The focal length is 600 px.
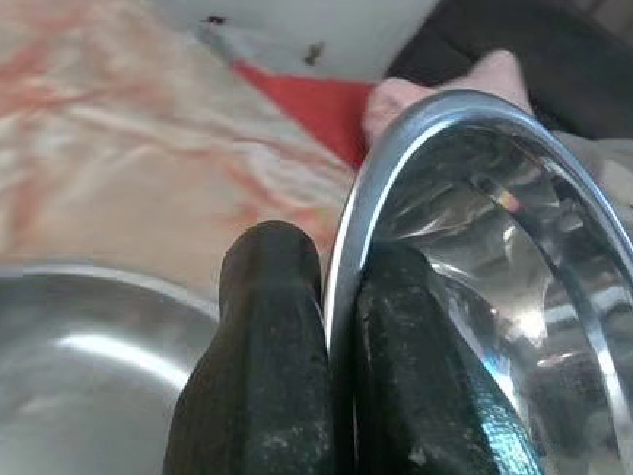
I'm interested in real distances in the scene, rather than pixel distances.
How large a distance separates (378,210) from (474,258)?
84 mm

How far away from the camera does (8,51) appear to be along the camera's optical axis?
42.5 cm

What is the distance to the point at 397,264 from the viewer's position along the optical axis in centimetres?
8.5

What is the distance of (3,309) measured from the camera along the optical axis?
22.2cm

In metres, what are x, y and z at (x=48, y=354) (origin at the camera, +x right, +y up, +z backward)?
(-0.108, -0.047, -0.232)

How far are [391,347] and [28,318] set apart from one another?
20.3 centimetres

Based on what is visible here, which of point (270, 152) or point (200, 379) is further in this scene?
point (270, 152)

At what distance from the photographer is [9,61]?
1.361ft

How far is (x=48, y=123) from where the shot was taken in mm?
379

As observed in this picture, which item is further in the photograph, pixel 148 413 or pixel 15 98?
pixel 15 98

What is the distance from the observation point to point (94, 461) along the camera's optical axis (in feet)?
0.720

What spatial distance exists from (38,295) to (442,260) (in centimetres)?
16.5

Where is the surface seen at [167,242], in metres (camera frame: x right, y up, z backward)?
(-0.089, -0.003, -0.343)

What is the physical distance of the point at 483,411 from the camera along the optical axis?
0.063 m

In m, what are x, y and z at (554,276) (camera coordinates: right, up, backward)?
(0.069, -0.011, -0.175)

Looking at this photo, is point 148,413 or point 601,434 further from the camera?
point 148,413

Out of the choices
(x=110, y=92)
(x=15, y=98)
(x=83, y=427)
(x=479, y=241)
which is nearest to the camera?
(x=479, y=241)

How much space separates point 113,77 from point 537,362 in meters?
0.411

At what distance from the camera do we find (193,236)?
1.183ft

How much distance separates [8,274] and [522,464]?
21.9cm

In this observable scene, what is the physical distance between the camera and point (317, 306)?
0.245 feet

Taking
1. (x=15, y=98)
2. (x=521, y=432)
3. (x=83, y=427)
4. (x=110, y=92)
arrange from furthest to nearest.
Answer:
(x=110, y=92) → (x=15, y=98) → (x=83, y=427) → (x=521, y=432)

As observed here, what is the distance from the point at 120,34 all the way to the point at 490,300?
19.51 inches
